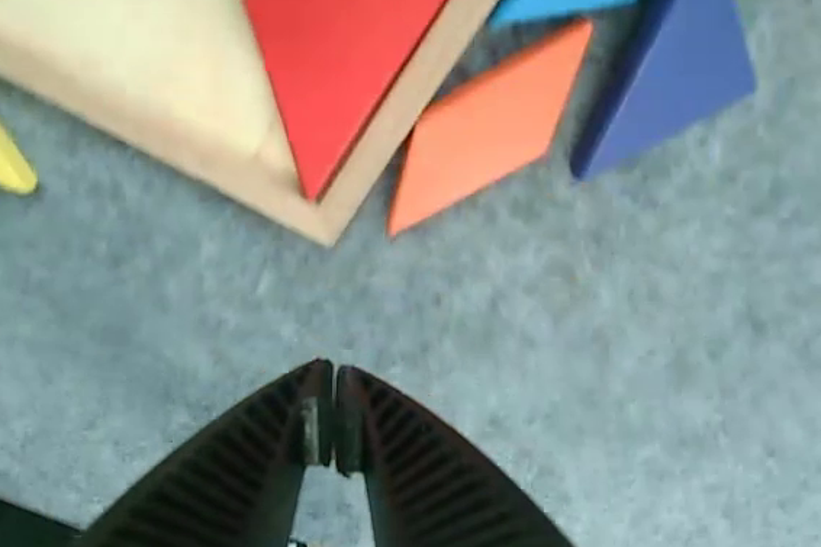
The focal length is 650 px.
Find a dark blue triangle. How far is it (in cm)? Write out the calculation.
Pixel: (669, 55)
Edges: (625, 44), (736, 101)
Span in the image = sqrt((736 - 625)^2 + (101 - 44)^2) = 125 px
Physical span ≈ 3.2 cm
Depth = focal length * physical span / span in the image = 650 * 3.2 / 125 = 16.6 cm
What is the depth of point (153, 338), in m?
0.214
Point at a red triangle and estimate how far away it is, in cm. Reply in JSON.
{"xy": [351, 25], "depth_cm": 15.4}
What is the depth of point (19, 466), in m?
0.246
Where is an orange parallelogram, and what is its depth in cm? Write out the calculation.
Pixel: (488, 126)
Edges: (465, 83), (514, 172)
Span in the image = sqrt((514 - 465)^2 + (172 - 83)^2) = 102 px
Physical span ≈ 2.7 cm
Depth = focal length * physical span / span in the image = 650 * 2.7 / 102 = 17.2 cm
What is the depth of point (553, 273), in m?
0.197
